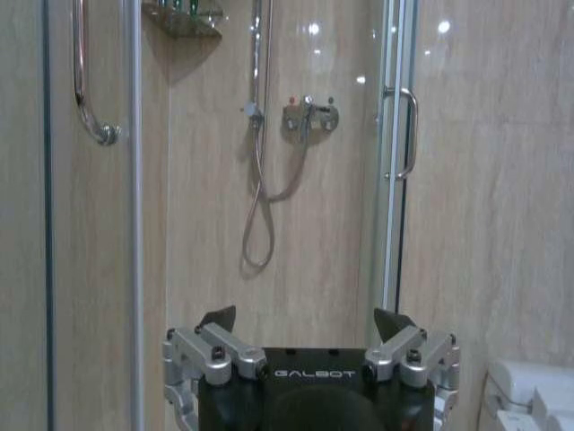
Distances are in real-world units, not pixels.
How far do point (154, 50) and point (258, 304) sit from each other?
821mm

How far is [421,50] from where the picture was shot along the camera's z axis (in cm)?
103.7

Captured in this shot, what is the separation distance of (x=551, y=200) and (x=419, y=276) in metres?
0.480

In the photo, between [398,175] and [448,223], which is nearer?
[398,175]

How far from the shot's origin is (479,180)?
1049 mm

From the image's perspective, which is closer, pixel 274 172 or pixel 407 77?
pixel 407 77

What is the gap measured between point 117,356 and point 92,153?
1.635 feet

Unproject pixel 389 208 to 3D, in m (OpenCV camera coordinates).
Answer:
(0.227, -0.013, 0.681)

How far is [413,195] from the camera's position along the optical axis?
1052 mm

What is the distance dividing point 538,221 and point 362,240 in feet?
1.984

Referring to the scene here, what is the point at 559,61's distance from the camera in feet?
3.285

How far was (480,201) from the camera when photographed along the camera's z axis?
1.050 meters

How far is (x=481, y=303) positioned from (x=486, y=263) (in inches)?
4.29

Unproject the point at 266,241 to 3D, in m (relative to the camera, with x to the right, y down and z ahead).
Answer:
(-0.099, 0.075, 1.156)

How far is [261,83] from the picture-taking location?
1134 millimetres

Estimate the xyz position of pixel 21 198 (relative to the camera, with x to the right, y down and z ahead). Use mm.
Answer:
(-611, -29, 661)

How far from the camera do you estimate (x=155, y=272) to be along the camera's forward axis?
1.153 metres

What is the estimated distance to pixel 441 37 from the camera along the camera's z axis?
1047 mm

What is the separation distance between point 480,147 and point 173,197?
3.856 feet

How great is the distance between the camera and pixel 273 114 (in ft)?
3.734

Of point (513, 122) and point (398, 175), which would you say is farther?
point (513, 122)
